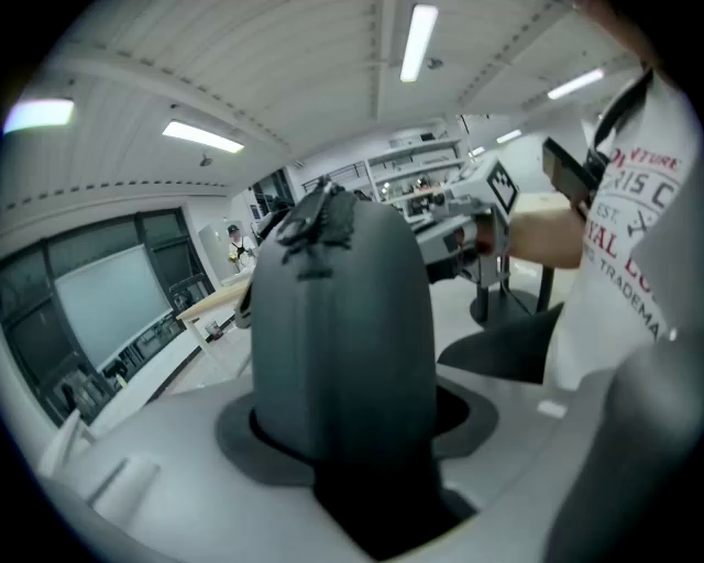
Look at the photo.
From where this photo was taken, how far away is the point at (452, 283)? 1.62m
